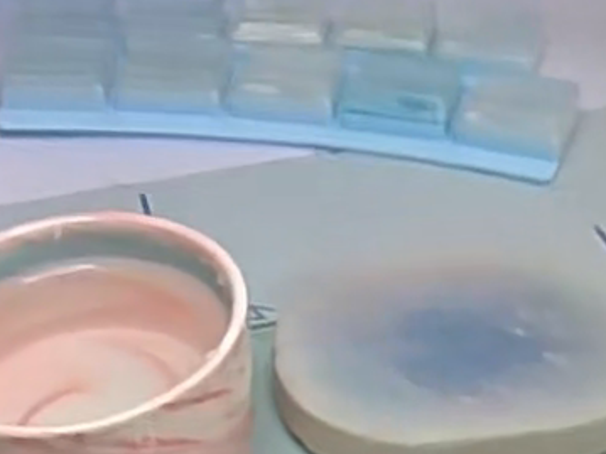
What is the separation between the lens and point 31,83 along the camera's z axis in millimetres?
482

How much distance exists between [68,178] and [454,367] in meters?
0.188

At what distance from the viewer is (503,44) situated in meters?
0.510

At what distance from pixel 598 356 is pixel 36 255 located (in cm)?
15.7

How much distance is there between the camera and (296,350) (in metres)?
0.335

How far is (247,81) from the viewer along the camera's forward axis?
1.574 feet

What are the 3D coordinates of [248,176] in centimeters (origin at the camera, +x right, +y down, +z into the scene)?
(-2.0, -1.9, 44.5)

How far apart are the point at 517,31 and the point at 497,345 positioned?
9.00 inches

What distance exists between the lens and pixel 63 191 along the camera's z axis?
0.444m

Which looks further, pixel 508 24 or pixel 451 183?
pixel 508 24

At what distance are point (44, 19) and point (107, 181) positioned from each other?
0.408ft

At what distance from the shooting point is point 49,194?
44.2 cm

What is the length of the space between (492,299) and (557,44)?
0.659 feet

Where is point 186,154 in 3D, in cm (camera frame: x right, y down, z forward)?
(-4.5, -2.8, 45.6)

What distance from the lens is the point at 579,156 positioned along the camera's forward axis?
1.461 feet

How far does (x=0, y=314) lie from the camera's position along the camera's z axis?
1.027 feet

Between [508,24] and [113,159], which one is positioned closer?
[113,159]

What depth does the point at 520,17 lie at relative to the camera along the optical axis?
534 millimetres

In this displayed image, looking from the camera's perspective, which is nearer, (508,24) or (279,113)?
(279,113)

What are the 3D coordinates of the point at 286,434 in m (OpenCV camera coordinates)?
(-0.004, 0.057, 0.326)
